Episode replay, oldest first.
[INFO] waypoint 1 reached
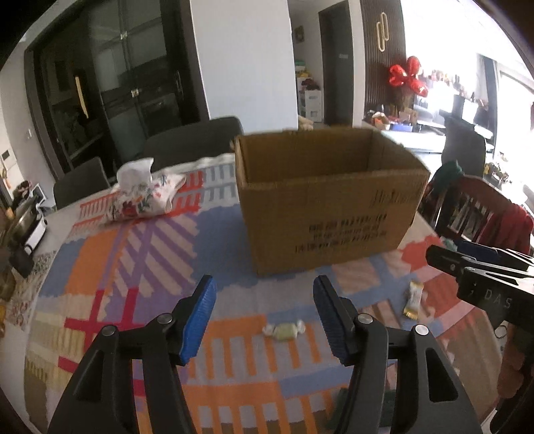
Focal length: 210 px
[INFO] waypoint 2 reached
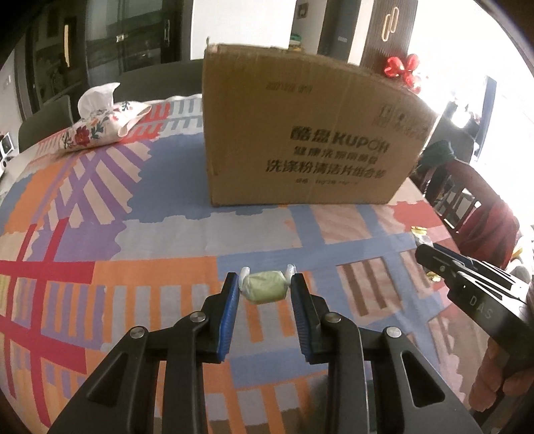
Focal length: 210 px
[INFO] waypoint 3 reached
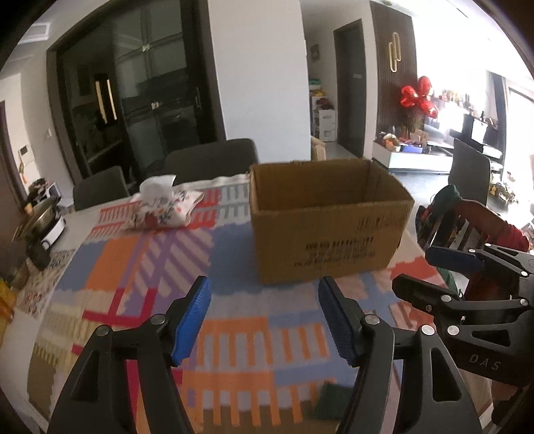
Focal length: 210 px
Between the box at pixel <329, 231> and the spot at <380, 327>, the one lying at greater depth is the box at pixel <329, 231>.
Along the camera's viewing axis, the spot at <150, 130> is 1262 mm out.
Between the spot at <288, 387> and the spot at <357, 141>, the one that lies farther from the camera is the spot at <357, 141>.
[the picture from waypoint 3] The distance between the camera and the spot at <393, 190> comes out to 281 mm.
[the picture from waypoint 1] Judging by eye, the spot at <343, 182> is 178 mm from the camera.
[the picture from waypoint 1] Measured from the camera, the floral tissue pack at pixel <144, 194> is 384 mm away.
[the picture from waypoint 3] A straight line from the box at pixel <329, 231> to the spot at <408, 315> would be 197 mm long.
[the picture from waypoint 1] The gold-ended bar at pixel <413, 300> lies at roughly 209 mm from the camera.
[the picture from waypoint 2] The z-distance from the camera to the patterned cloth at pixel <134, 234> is 171 mm.
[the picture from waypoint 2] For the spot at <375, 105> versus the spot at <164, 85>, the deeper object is the spot at <164, 85>.
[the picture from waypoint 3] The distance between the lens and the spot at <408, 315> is 242 mm.
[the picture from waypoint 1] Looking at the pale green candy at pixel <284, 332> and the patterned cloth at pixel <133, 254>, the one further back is the patterned cloth.
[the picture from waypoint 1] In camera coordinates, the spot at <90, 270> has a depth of 311 mm.
